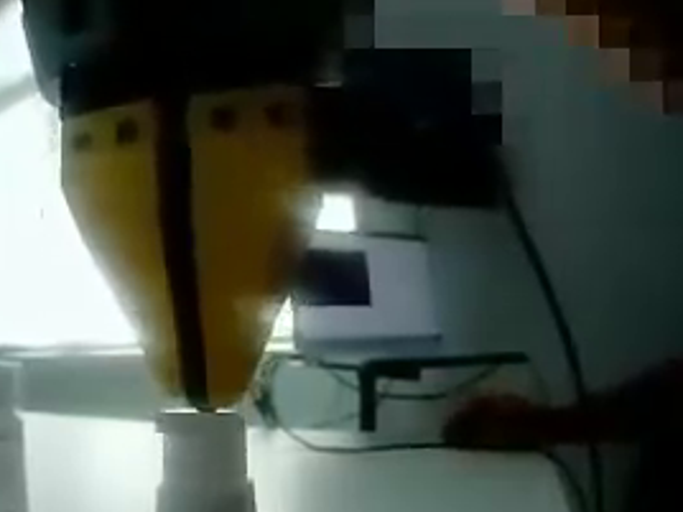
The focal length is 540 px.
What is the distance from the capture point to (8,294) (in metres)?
1.79

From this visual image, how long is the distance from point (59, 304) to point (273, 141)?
1.89m

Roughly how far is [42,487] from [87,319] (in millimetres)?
1370

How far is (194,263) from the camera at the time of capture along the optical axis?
87mm

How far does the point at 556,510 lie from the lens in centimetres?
37.7

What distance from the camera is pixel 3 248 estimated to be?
1.84 meters

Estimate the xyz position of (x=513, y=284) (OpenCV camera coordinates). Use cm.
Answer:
(39.4, 4.7, 119.5)

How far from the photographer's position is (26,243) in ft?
5.92

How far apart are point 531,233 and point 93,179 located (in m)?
1.21

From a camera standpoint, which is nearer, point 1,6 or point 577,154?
point 577,154

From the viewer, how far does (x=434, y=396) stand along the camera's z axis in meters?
1.10

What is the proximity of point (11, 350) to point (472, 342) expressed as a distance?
1582 millimetres

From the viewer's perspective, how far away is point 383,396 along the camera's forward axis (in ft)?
3.65

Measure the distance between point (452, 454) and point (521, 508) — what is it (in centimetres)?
26.5

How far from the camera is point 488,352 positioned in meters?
1.18

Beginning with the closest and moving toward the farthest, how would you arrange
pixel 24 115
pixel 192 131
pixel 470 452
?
pixel 192 131, pixel 470 452, pixel 24 115

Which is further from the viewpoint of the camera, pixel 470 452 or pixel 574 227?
pixel 574 227

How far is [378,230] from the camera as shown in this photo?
1.22m

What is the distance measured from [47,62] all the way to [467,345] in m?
1.18

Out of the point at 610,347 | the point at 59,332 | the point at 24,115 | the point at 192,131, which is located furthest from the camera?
the point at 24,115

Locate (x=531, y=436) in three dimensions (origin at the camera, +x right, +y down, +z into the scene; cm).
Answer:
(29.6, 24.6, 74.6)

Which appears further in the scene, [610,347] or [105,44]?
[610,347]

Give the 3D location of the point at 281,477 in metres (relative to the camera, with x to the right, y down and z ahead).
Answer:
(-0.056, 0.225, 0.520)
